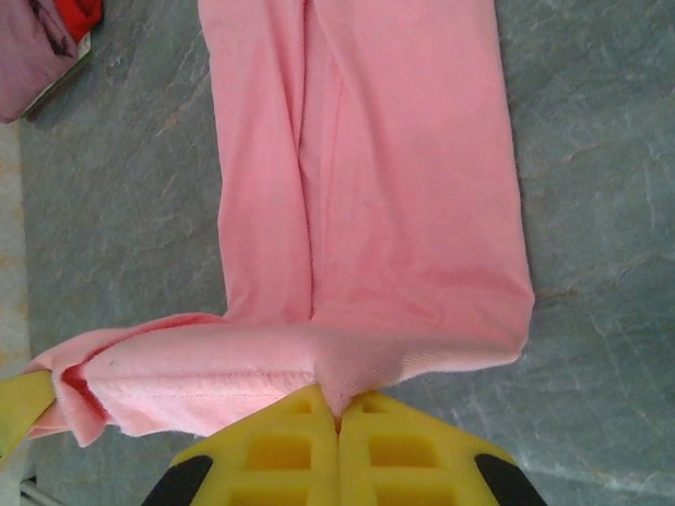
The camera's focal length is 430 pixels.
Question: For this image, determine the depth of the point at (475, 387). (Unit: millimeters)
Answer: Approx. 212 mm.

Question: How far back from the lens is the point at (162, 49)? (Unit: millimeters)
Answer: Approx. 381 mm.

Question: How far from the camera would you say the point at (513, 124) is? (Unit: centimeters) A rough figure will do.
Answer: Approx. 20 cm.

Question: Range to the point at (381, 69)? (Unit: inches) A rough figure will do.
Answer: Approx. 9 in.

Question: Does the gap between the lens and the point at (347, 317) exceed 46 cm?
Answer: No.

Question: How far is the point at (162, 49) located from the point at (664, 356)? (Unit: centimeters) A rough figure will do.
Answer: Approx. 42 cm.

